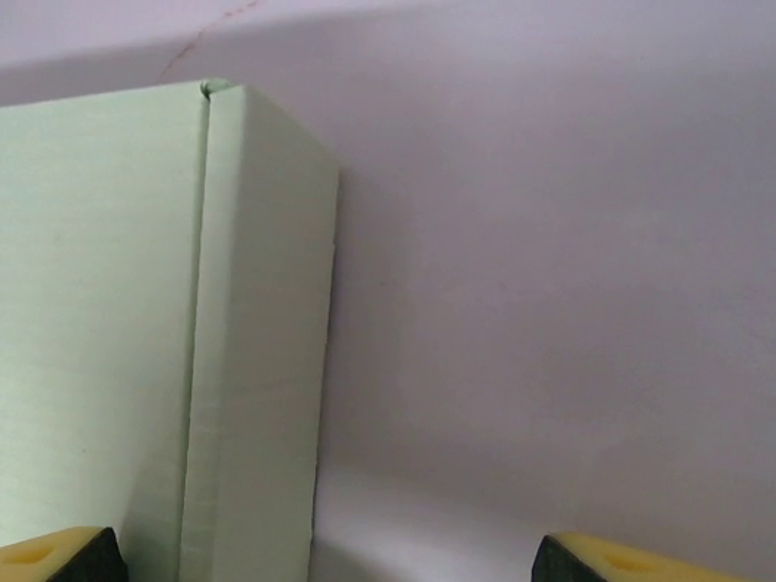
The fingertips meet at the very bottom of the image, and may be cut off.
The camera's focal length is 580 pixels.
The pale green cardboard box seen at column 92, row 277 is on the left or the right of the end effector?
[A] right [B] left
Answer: B
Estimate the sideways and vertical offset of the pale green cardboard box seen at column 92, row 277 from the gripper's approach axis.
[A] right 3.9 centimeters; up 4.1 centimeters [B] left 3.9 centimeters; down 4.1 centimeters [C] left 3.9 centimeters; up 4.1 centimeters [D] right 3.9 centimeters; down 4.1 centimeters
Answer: C
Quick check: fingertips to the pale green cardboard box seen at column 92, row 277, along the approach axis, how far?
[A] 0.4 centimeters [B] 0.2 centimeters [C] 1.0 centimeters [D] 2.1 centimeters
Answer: D
